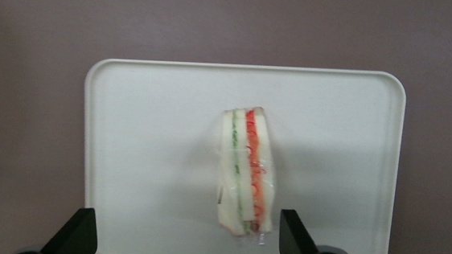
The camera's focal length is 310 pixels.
Q1. What is the lateral distance, with direction, from the gripper tips to the sandwich? (Unit: centimeters)
A1. 4.7 to the right

